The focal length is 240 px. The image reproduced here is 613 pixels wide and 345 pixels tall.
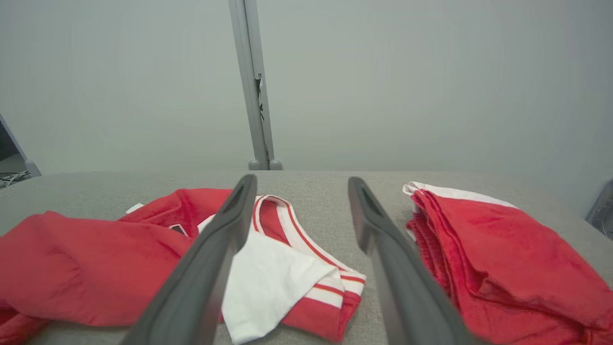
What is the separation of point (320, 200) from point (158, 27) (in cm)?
62.5

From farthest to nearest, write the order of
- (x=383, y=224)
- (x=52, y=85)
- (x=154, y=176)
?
(x=52, y=85), (x=154, y=176), (x=383, y=224)

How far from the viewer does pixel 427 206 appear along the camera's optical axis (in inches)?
8.73

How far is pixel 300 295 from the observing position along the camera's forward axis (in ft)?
0.577

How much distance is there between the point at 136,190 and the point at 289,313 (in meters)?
0.352

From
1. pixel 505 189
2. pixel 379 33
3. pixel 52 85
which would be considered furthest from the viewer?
pixel 52 85

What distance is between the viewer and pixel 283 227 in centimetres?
26.3

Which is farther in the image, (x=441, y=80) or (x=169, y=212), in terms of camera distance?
(x=441, y=80)

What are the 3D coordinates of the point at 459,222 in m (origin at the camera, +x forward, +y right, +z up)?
(0.216, 0.146, -0.050)

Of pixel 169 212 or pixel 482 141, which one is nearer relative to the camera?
pixel 169 212

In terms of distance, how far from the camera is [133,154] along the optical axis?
792mm

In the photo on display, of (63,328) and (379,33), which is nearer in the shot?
(63,328)

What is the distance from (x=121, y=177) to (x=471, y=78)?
80.2 cm

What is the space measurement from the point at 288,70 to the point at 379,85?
23.5 centimetres

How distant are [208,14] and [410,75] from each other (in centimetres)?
51.6

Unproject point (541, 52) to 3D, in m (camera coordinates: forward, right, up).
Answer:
(0.499, 0.540, 0.264)

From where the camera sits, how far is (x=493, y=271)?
0.543 feet

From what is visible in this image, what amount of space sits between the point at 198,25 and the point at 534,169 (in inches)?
38.85

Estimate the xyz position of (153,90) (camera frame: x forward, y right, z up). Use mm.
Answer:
(670, -442, 230)

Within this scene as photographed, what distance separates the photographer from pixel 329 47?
55.8cm

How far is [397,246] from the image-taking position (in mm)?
71

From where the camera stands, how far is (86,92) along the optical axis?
0.700 meters

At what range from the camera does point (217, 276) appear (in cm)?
6.4
